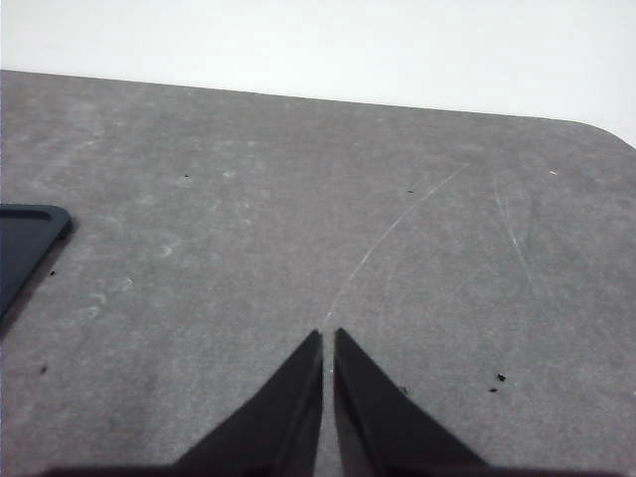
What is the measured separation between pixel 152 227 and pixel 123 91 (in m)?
0.348

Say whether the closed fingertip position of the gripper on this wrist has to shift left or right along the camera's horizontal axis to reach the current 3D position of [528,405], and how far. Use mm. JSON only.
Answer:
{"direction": "right", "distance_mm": 114}

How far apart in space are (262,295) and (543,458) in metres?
0.188

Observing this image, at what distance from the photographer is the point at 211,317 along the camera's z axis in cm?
28.6

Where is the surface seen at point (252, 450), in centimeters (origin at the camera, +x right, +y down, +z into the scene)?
(-1.1, 3.3, 7.0)

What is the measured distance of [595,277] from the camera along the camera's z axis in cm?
36.7

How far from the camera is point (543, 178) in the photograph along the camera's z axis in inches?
20.57

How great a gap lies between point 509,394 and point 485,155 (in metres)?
0.372

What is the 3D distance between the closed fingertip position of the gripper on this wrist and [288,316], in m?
0.175

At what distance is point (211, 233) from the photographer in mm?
364

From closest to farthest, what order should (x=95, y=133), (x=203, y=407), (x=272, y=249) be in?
(x=203, y=407), (x=272, y=249), (x=95, y=133)

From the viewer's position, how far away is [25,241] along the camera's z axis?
0.322 metres

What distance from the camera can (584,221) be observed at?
0.444 meters

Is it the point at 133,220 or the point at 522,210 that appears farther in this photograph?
the point at 522,210

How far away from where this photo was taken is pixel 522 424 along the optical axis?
0.802 feet

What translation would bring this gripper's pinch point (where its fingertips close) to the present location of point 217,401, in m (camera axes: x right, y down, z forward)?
(-0.058, 0.057, 0.114)

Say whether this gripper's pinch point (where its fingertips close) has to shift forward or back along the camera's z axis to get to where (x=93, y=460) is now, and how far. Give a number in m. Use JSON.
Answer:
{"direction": "forward", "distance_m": 0.082}

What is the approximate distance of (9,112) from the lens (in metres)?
0.519

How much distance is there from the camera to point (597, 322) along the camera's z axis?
1.053 feet

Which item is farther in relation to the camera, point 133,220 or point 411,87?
point 411,87

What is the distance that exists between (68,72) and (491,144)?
1.966 feet

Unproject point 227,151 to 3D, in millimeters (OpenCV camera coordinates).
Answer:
(-109, -94, 494)

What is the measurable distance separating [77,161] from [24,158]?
0.155 feet

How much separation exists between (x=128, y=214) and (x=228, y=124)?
0.740 feet

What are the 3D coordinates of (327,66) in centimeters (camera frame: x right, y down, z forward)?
(0.2, -24.3, 63.8)

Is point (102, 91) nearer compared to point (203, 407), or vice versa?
point (203, 407)

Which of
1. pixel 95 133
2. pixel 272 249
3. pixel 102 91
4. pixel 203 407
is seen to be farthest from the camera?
pixel 102 91
